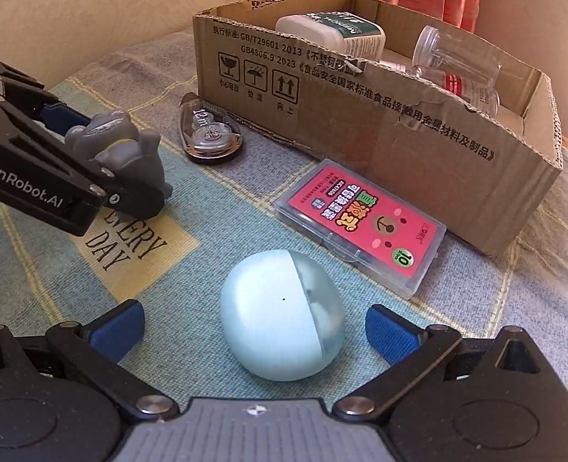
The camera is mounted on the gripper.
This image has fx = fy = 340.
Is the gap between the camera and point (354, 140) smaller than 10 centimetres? no
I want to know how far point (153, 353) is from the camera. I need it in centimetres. 13.7
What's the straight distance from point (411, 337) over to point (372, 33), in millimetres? 266
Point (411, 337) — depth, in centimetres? 9.8
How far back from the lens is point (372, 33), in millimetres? 261
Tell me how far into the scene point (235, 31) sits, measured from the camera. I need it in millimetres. 193
